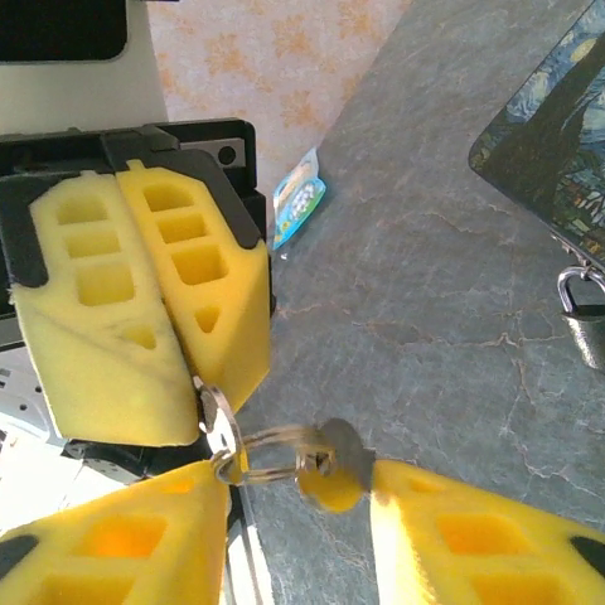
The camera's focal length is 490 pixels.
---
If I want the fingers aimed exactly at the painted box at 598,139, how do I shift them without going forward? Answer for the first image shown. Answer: 11.6 cm to the right / 4.5 cm up
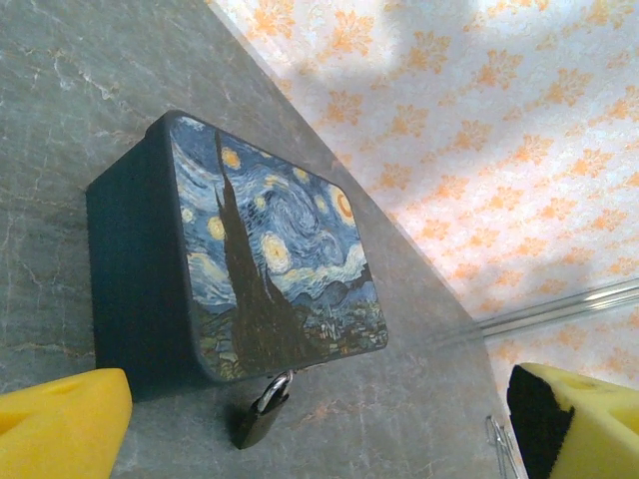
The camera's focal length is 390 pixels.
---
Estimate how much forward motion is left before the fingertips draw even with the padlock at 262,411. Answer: 8.7 cm
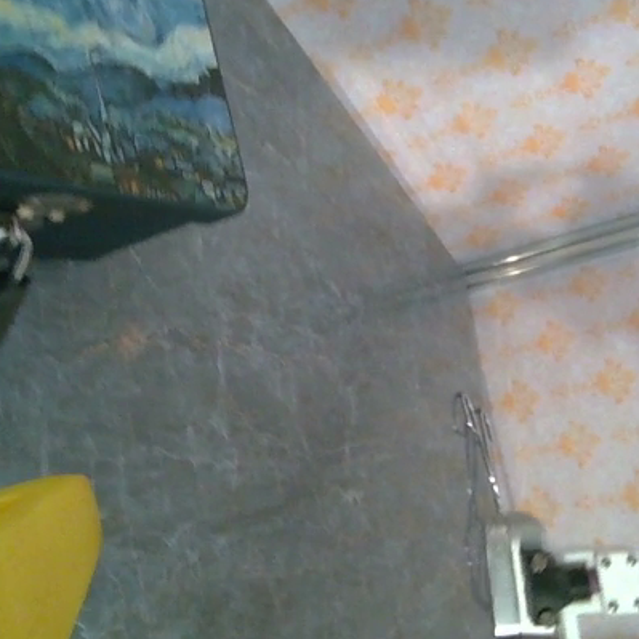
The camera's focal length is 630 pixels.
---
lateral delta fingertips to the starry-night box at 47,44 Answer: 9.8 cm to the left
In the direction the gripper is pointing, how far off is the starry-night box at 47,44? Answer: 11.2 cm
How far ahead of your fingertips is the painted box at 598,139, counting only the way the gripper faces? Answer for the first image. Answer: 13.0 cm
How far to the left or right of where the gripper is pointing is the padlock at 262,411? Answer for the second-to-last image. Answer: 3.2 cm to the left
